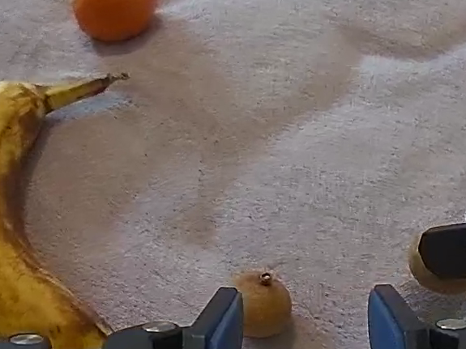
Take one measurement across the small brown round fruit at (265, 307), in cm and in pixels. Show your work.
Physical span ≈ 2.6 cm
Endpoints: (257, 269), (272, 337)
Apparent span = √((272 − 257)² + (337 − 269)²) = 70 px
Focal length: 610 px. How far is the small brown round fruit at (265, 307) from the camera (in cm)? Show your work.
Distance = focal length × physical span ÷ apparent span = 610 × 2.6 ÷ 70 = 22.7 cm
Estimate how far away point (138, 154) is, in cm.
26.7
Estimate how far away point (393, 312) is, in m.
0.13
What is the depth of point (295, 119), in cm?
29.0
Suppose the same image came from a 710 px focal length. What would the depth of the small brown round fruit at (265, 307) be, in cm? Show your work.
Distance = focal length × physical span ÷ apparent span = 710 × 2.6 ÷ 70 = 26.4 cm
